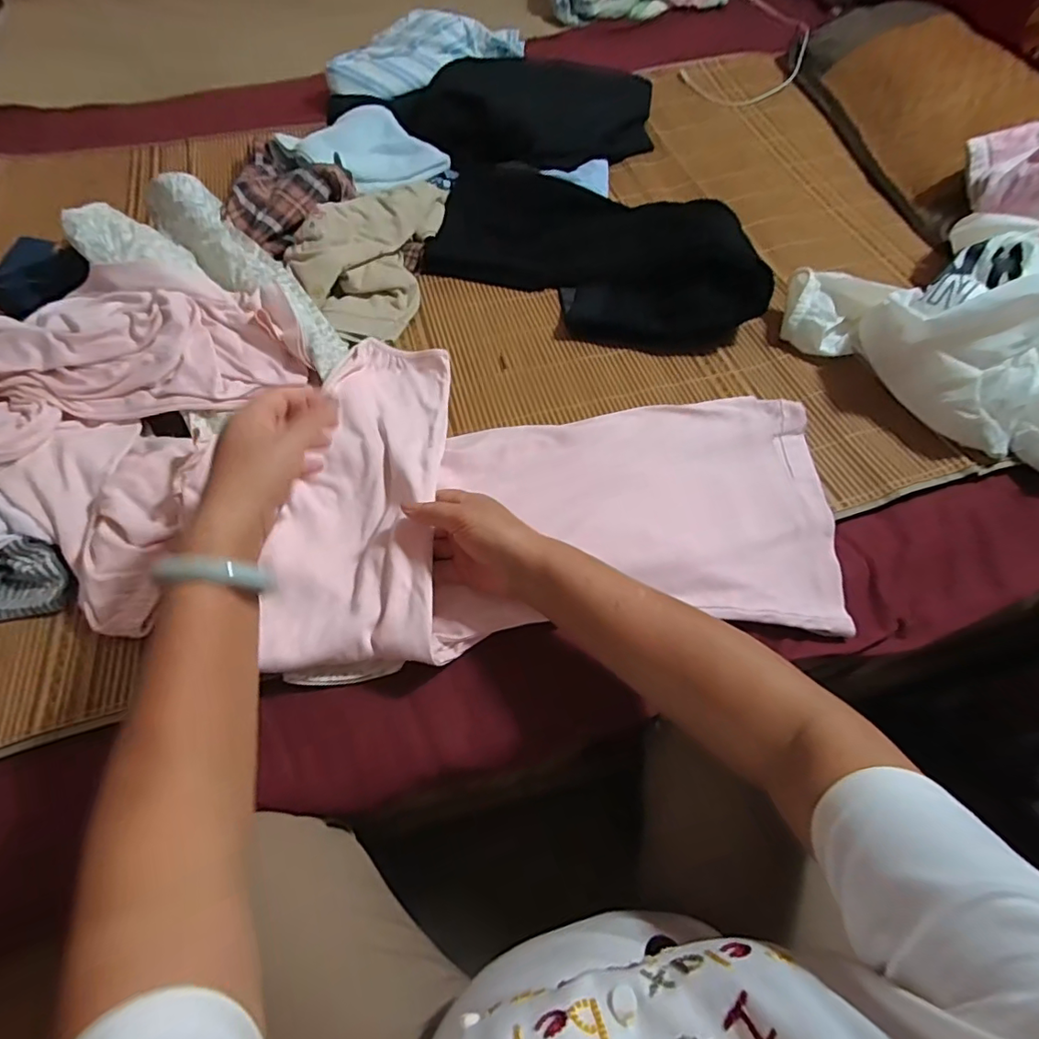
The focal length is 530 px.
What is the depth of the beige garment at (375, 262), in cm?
71.6
